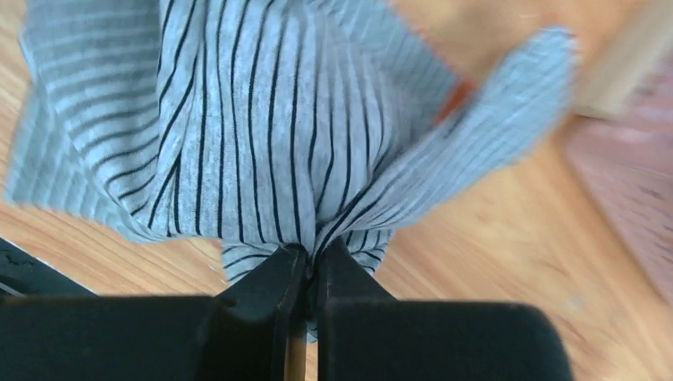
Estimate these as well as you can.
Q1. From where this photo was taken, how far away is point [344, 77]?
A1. 165 millimeters

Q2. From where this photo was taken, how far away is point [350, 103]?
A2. 161 millimeters

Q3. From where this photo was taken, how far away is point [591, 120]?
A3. 210 millimeters

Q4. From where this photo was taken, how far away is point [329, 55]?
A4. 165 millimeters

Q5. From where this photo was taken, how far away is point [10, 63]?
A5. 151 millimeters

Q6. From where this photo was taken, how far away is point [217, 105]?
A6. 156 millimeters

